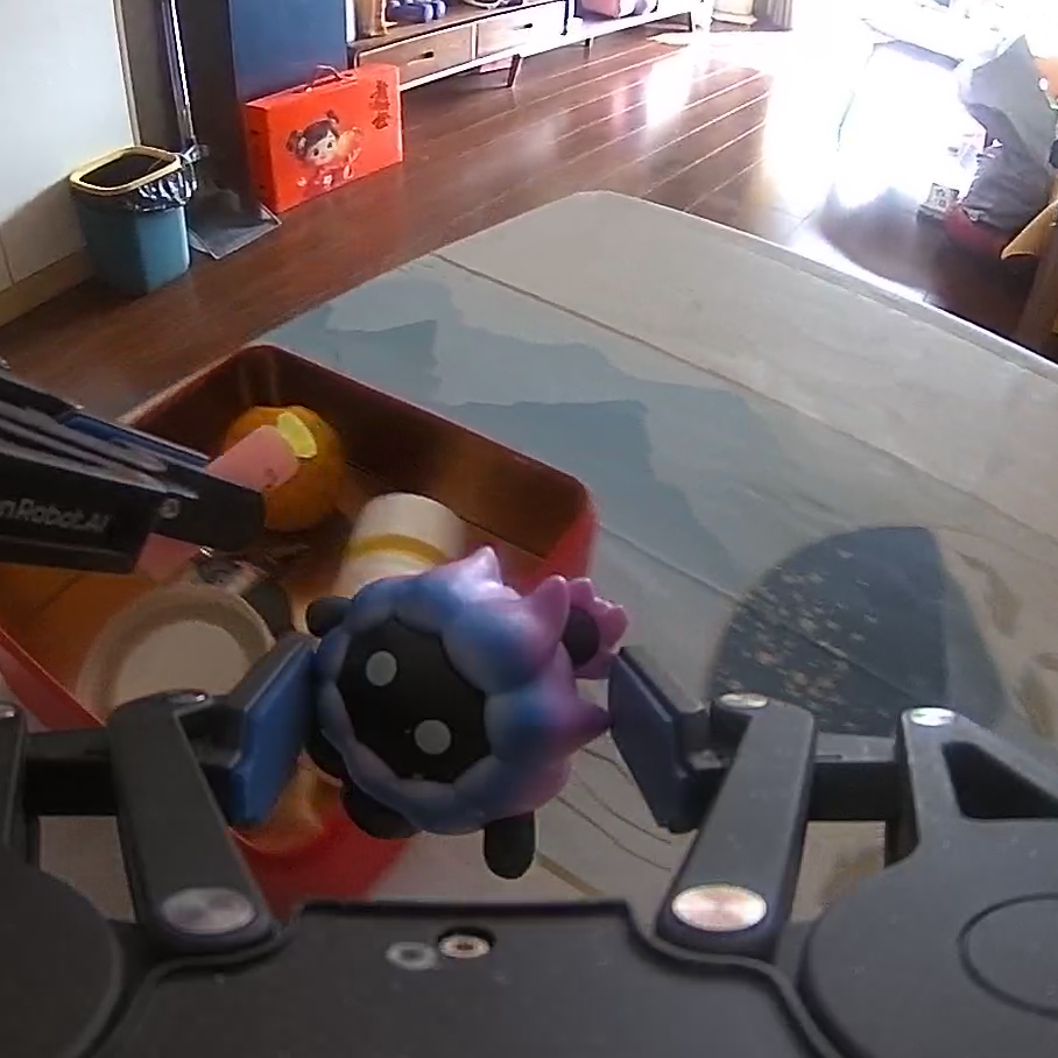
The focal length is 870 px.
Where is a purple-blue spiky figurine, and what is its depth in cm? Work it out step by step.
Position in the image: (456, 718)
Opposite edges: (315, 654), (588, 741)
Span in pixels = sqrt((588 - 315)^2 + (741 - 654)^2) = 287 px
Real span ≈ 4.6 cm
Depth = focal length * real span / span in pixels = 870 * 4.6 / 287 = 13.9 cm
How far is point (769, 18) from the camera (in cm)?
408.9
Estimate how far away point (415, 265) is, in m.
0.574
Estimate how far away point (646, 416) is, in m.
0.455
